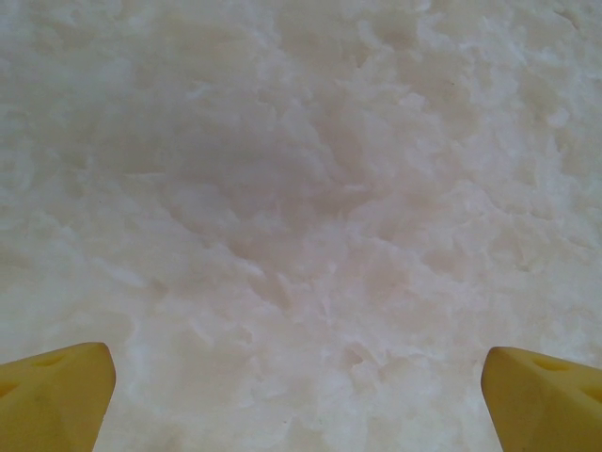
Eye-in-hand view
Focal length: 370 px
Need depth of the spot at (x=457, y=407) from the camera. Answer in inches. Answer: 9.2
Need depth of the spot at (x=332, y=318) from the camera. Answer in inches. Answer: 8.9
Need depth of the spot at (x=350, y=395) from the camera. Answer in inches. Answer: 8.6
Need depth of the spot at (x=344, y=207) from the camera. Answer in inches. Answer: 9.6
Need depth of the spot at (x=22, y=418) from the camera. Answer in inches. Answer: 2.6
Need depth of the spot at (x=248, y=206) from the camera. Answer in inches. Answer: 9.0
